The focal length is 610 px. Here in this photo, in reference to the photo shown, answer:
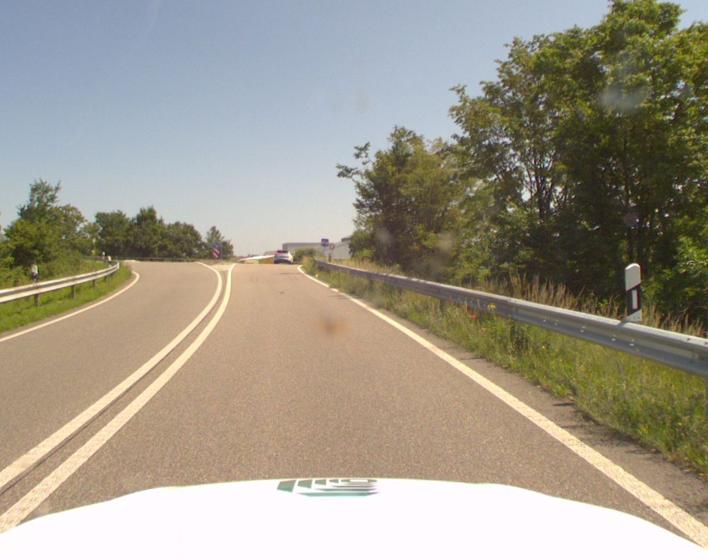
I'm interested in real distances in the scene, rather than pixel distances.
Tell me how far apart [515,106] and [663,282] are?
10.7 m

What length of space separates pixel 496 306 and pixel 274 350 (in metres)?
3.42

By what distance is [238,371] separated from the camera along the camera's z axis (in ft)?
25.7

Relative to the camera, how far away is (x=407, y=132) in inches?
1357

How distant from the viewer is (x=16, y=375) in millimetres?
7883

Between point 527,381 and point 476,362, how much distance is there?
1.17 m

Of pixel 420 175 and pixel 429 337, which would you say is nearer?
pixel 429 337

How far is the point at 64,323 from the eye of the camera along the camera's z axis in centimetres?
1377

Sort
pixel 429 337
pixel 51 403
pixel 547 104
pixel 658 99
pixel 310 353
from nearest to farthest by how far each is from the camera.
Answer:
pixel 51 403
pixel 310 353
pixel 429 337
pixel 658 99
pixel 547 104

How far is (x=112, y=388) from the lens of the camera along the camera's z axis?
6.99 meters

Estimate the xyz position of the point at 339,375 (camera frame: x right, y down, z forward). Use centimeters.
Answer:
(-20, 112, 743)

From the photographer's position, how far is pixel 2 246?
18.9 meters

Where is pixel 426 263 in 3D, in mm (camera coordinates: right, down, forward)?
(3741, -925, 33004)

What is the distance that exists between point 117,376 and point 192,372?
3.05 ft

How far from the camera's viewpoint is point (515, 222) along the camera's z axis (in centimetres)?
1667

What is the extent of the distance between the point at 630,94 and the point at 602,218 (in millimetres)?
3188

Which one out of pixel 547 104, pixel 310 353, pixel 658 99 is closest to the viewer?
pixel 310 353

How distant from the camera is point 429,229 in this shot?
110ft

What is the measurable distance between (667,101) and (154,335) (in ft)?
38.8

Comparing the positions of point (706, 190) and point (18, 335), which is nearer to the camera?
point (18, 335)

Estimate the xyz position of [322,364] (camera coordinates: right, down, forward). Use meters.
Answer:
(-0.44, 1.09, 8.16)

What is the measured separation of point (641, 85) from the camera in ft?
40.4

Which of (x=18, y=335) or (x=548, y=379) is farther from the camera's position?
(x=18, y=335)
